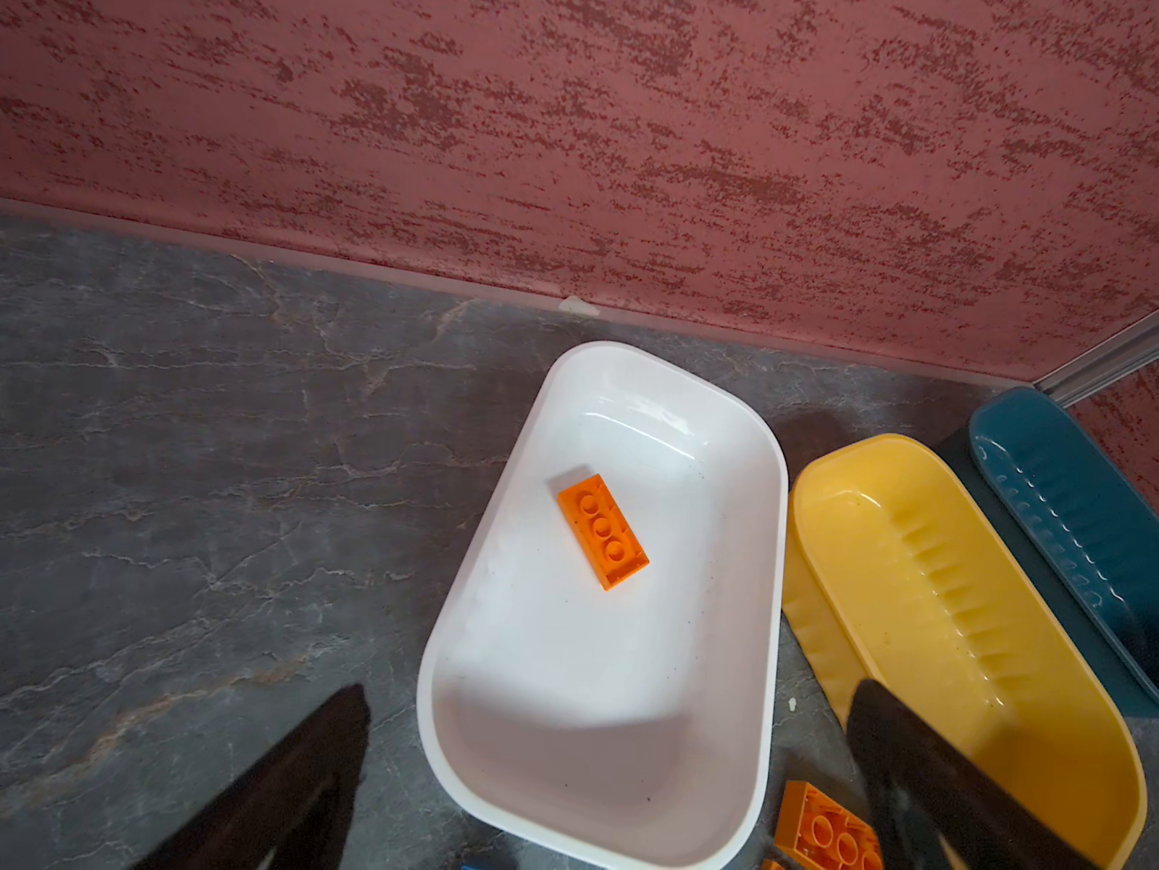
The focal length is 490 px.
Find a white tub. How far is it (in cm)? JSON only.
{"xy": [596, 702], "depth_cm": 27.3}
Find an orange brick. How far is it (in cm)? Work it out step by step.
Position in the image: (592, 512)
Endpoints: (575, 484), (628, 576)
Apparent span = sqrt((628 - 575)^2 + (576 - 484)^2) = 106 px
True span ≈ 6.4 cm
Distance = focal length * true span / apparent span = 490 * 6.4 / 106 = 29.6 cm
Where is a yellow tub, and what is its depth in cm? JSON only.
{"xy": [915, 605], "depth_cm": 37.3}
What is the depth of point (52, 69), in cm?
27.1
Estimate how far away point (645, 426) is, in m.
0.361
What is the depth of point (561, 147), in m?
0.325
